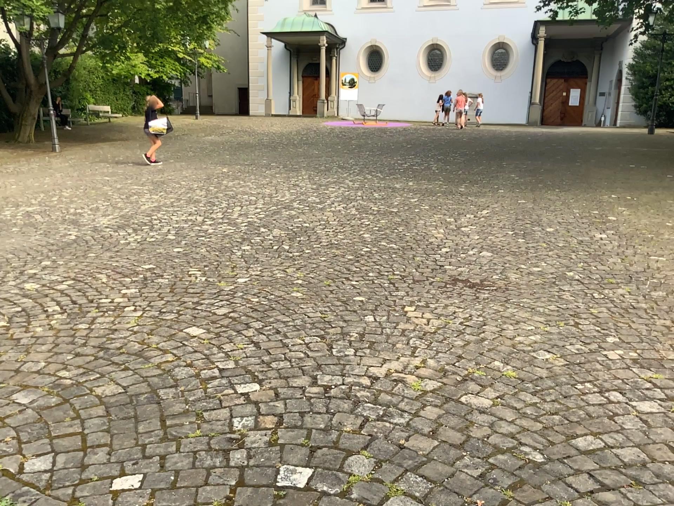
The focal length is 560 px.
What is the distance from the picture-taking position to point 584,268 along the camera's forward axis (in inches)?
179

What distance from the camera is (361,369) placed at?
2527 millimetres

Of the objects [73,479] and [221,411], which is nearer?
[73,479]

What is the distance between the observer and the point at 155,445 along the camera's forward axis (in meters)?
1.86

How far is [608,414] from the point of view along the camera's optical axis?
84.9 inches

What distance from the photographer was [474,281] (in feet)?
13.5

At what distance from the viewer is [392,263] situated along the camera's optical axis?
15.0 ft

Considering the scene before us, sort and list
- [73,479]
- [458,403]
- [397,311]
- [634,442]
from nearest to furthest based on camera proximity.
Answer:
[73,479]
[634,442]
[458,403]
[397,311]

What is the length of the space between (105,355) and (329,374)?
3.46 feet

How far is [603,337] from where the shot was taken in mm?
3023

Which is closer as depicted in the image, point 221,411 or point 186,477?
point 186,477

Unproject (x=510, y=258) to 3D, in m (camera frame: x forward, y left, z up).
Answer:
(4.84, -1.55, -0.04)

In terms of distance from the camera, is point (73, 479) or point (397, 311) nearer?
point (73, 479)

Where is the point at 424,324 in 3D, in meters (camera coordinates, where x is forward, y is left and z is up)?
(3.18, -0.53, -0.40)

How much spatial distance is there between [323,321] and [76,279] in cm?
191

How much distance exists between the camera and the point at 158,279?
399 cm

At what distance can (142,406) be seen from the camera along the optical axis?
213 centimetres

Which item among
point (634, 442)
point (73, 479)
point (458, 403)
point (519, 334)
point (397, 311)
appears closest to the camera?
point (73, 479)

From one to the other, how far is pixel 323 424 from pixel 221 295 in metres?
1.81

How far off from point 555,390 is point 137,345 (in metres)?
1.94

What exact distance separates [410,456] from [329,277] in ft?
7.86

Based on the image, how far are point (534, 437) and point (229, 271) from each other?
2.77 m

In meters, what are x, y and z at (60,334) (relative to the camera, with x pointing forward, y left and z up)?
(2.87, 1.39, -0.42)
